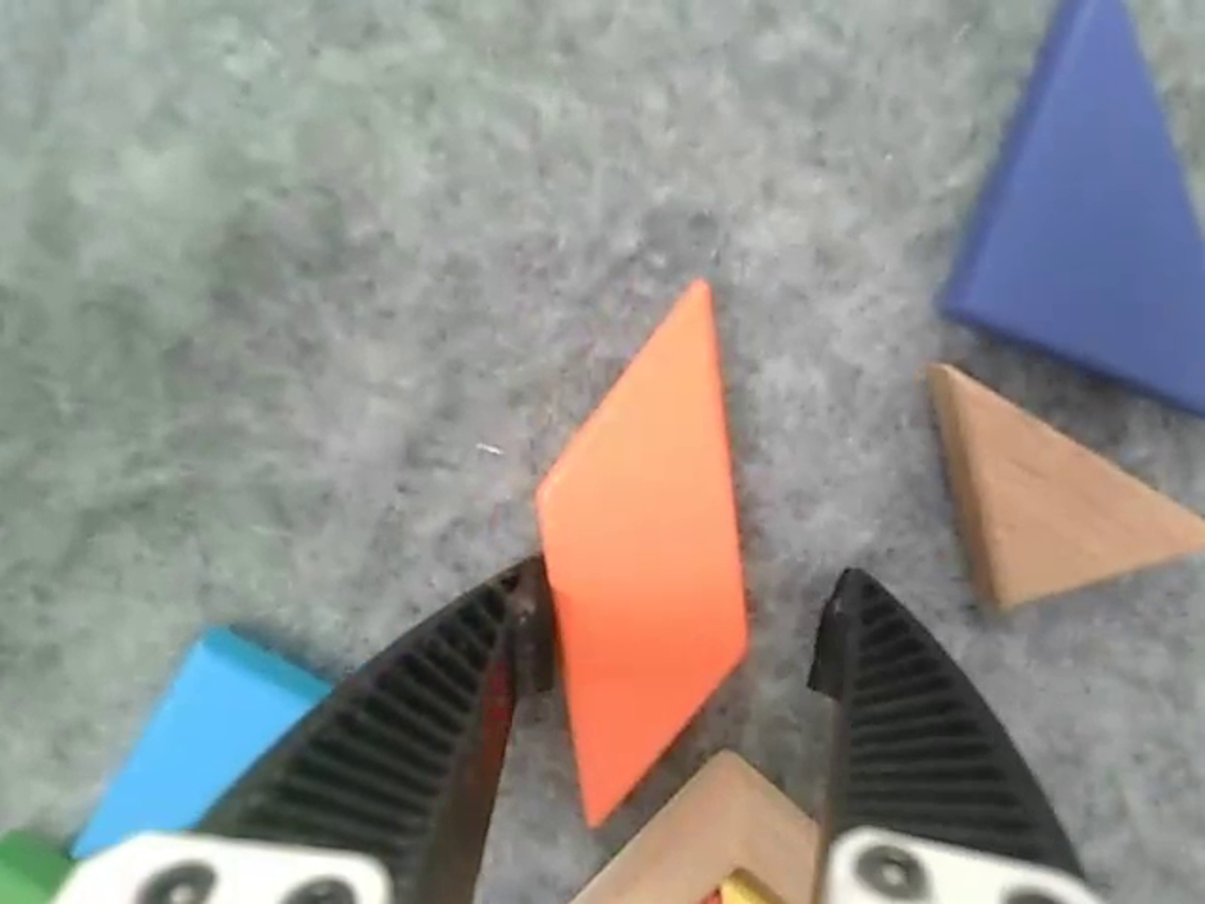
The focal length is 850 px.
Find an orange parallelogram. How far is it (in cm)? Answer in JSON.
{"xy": [641, 558], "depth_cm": 12.0}
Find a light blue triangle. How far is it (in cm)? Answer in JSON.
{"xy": [189, 737], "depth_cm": 11.8}
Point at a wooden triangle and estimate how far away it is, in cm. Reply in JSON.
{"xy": [1038, 500], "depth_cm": 12.1}
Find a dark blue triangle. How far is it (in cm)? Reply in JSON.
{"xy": [1092, 226], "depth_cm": 11.9}
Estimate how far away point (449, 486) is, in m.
0.124
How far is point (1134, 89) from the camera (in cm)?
11.7
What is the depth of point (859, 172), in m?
0.122
